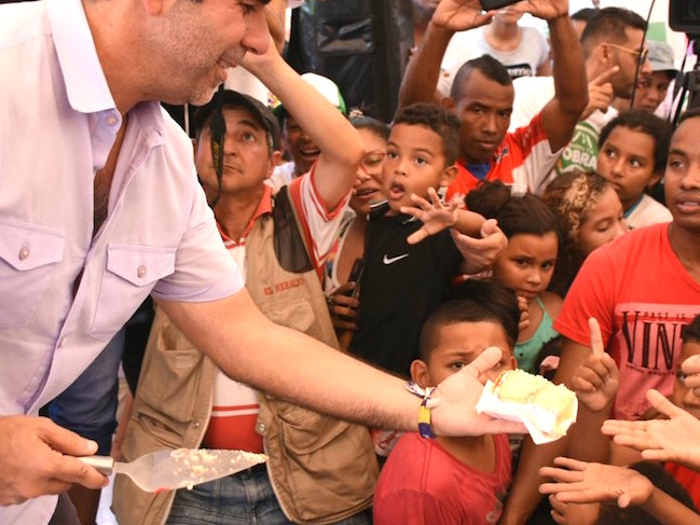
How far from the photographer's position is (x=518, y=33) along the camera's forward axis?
5133mm

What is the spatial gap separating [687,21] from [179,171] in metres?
2.70

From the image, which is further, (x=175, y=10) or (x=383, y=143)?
(x=383, y=143)

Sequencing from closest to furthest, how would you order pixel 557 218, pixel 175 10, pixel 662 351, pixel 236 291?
1. pixel 175 10
2. pixel 236 291
3. pixel 662 351
4. pixel 557 218

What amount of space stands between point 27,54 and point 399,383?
882mm

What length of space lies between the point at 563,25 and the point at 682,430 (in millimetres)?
2061

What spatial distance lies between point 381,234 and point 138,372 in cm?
90

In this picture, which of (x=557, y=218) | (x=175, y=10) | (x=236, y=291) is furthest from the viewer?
(x=557, y=218)

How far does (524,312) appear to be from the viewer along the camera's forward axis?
315 cm

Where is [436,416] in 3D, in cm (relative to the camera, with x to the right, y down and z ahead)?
(16, 28, 194)

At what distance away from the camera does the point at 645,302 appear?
2.88 metres

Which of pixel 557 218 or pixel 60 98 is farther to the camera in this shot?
pixel 557 218

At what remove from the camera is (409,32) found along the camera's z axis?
16.6 feet

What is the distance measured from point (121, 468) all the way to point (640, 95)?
11.8 feet

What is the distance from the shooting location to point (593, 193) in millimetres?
3537

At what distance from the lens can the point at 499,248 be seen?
3.02m

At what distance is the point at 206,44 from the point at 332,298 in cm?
165

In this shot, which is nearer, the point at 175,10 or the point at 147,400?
the point at 175,10

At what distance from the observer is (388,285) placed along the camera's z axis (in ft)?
10.5

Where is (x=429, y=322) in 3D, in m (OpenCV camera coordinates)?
(0.22, 0.17, 2.96)

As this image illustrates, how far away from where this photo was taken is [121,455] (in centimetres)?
313

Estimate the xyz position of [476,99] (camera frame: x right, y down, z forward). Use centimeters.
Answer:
(45, -58, 383)

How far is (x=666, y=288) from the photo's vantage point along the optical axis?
2882mm
